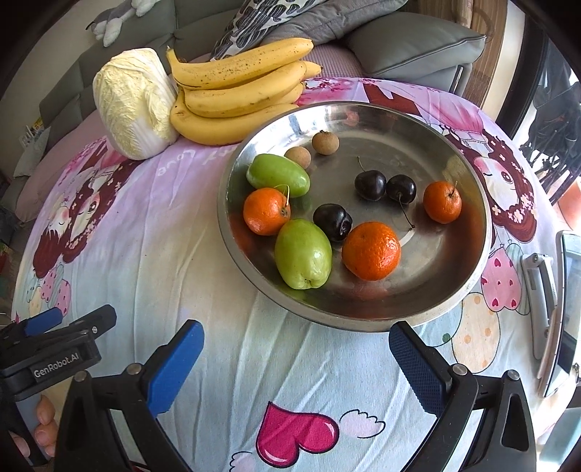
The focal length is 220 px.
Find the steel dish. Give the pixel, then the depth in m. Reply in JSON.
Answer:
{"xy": [468, 286], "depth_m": 0.115}

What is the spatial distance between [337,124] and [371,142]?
44 mm

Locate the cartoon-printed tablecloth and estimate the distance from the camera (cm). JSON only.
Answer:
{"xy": [152, 232], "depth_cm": 19.9}

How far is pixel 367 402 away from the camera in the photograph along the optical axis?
11.9 cm

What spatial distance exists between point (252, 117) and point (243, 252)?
0.18 m

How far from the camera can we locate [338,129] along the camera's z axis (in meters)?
0.22

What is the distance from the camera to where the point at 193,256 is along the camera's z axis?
7.11 inches

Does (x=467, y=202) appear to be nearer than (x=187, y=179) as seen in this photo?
Yes

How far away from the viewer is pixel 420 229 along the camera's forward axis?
0.561ft

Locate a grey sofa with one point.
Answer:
[417, 43]

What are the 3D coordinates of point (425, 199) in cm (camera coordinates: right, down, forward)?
(11.5, -5.0, 16.7)

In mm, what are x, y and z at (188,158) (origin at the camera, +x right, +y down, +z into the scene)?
(-134, -123, 239)

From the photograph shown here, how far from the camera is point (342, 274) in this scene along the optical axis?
16.2cm

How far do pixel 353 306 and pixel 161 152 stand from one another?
32.7 cm

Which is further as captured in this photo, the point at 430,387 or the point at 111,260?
the point at 111,260

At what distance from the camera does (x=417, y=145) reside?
19.6 centimetres

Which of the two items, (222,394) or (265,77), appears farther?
(265,77)

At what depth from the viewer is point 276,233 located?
6.60 inches

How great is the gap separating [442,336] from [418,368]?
0.267 feet

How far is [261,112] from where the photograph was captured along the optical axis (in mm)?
229
